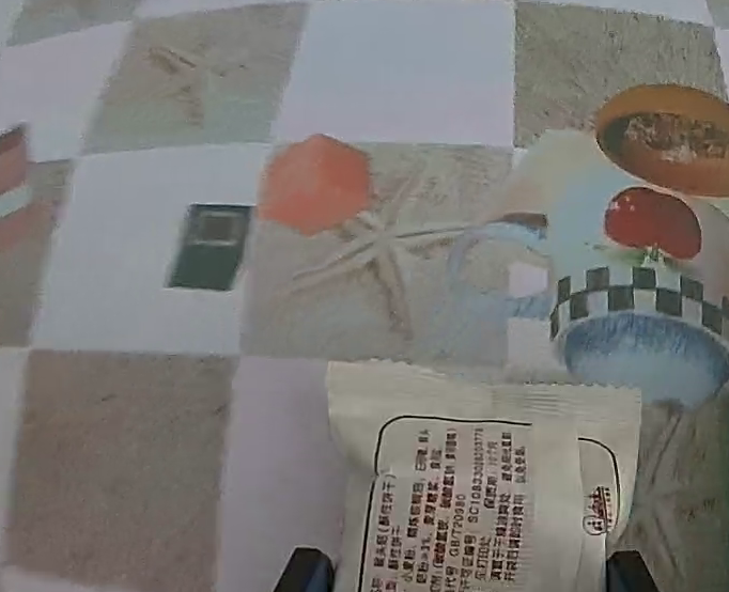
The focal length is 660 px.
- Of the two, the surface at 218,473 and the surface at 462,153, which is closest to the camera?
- Pretty sure it's the surface at 218,473.
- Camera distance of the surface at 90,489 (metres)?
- Looks like 0.155 metres.
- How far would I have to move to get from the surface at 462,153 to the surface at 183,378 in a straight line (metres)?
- It comes to 0.094 metres.
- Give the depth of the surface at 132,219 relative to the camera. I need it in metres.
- Close to 0.183 metres.
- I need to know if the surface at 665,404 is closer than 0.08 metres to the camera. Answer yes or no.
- no
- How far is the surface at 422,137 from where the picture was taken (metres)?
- About 0.179 metres from the camera.
